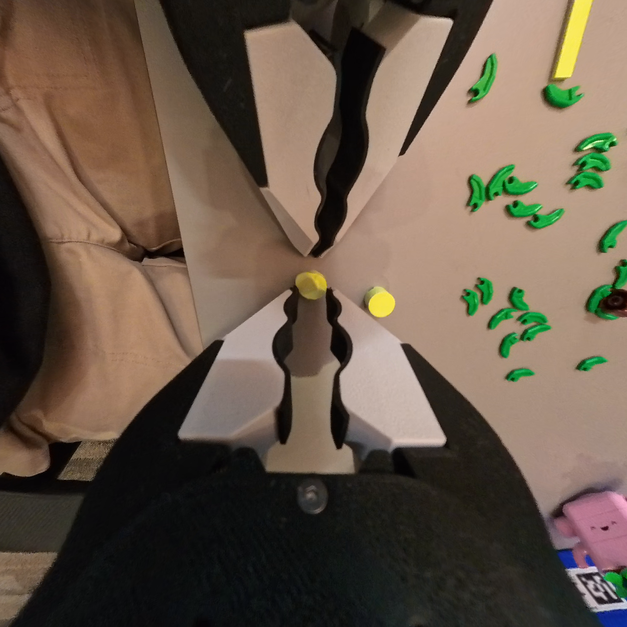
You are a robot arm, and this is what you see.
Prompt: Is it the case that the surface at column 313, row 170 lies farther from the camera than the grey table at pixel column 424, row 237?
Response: No.

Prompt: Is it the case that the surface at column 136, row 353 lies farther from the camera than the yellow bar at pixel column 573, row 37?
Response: Yes.

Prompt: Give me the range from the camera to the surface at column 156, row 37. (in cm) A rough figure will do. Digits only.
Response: 12

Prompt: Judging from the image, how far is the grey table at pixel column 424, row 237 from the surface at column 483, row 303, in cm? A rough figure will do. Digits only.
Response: 6

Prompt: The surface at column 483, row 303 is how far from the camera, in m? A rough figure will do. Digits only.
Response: 0.17

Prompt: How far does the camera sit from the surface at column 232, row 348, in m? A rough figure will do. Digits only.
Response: 0.09

